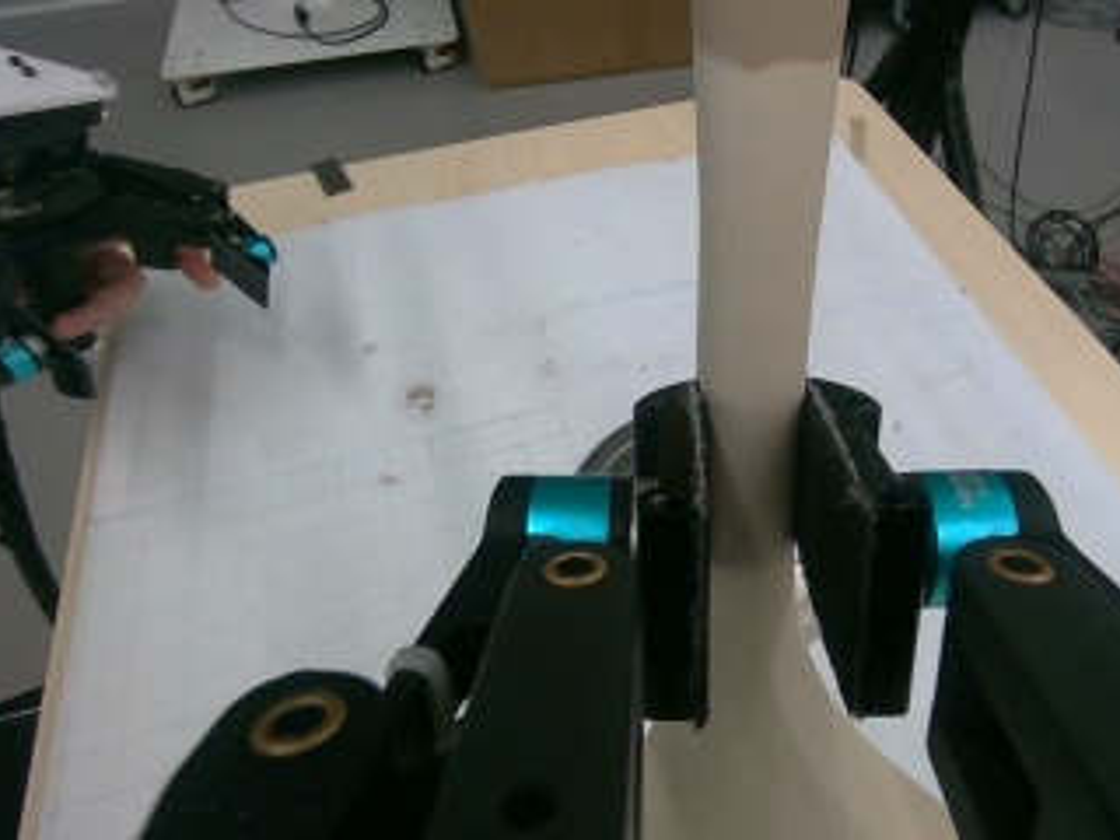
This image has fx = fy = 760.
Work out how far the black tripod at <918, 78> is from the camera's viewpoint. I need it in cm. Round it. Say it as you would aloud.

one hundred thirty-five centimetres

